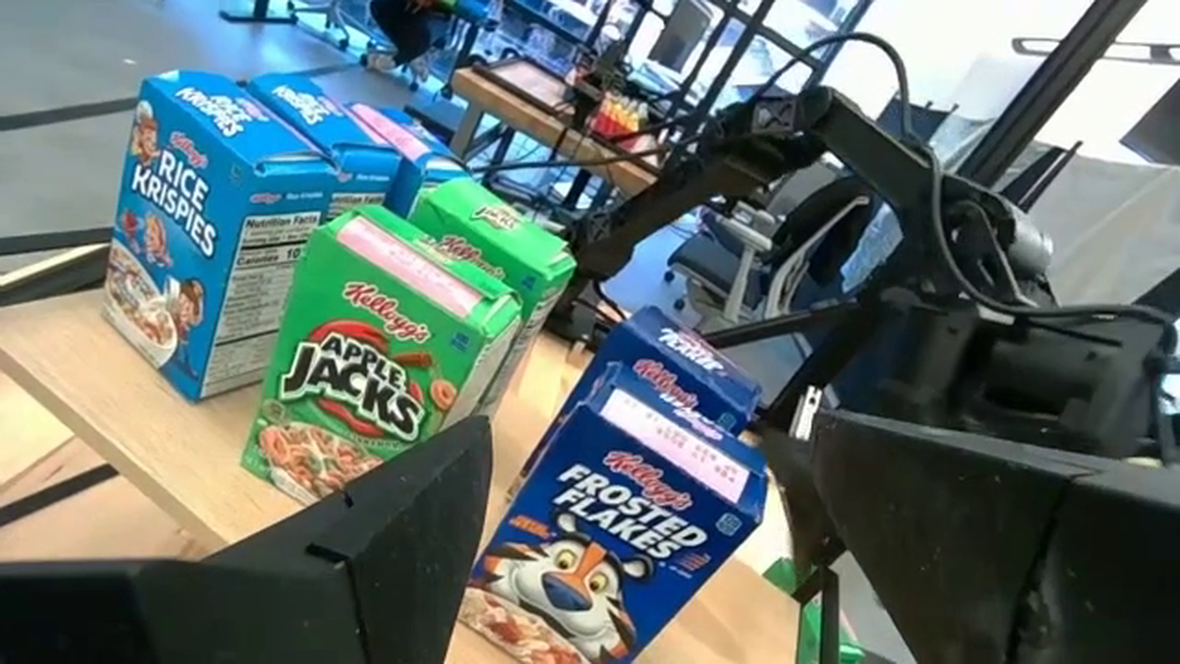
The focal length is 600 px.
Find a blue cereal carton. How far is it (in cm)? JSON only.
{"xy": [227, 177], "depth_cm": 22.4}
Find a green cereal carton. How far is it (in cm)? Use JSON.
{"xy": [399, 329], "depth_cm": 21.7}
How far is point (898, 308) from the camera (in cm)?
37.5
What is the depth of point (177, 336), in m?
0.26
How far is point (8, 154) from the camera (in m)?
1.82
